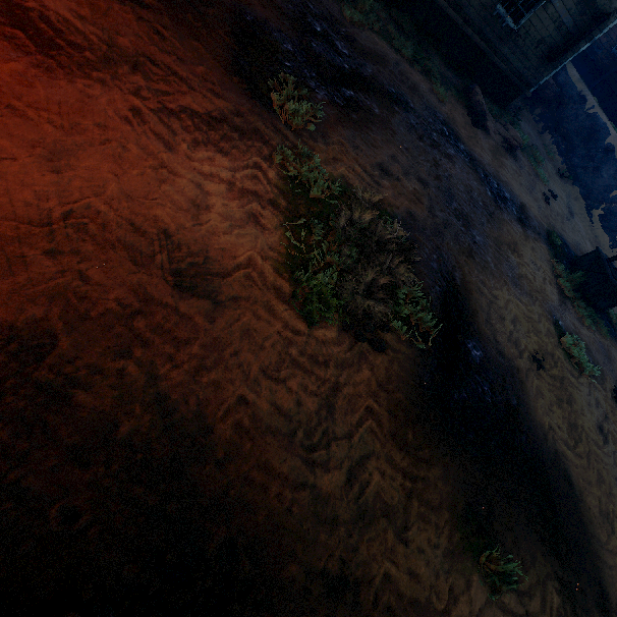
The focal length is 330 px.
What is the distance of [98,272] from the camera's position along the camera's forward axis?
2.52 m

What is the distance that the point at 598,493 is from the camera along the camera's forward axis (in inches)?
221

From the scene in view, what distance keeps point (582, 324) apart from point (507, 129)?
25.0 ft

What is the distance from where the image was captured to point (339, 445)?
3.09 metres

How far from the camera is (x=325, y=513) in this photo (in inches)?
110

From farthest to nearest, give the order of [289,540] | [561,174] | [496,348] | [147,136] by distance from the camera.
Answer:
[561,174] → [496,348] → [147,136] → [289,540]

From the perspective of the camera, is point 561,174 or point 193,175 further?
point 561,174

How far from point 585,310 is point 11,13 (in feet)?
41.3

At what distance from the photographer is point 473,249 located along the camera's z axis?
6.52 m

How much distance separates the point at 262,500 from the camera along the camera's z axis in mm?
2563

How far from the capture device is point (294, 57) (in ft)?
18.0

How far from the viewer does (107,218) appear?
2.71 metres

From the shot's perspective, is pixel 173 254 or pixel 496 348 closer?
pixel 173 254

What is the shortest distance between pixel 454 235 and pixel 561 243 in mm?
7626

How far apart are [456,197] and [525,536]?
6.28 m

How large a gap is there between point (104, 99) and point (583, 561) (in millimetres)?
8278

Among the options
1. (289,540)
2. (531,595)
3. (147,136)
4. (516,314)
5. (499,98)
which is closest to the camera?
(289,540)

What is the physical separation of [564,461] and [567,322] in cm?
411

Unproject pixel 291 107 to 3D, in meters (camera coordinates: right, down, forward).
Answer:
(-0.24, -2.91, 4.67)

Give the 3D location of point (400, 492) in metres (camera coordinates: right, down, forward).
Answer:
(0.92, 1.83, 3.26)

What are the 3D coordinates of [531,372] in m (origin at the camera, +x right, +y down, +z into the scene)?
(4.12, 1.17, 5.95)

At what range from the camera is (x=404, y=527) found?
10.4 ft

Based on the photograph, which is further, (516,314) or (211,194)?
(516,314)
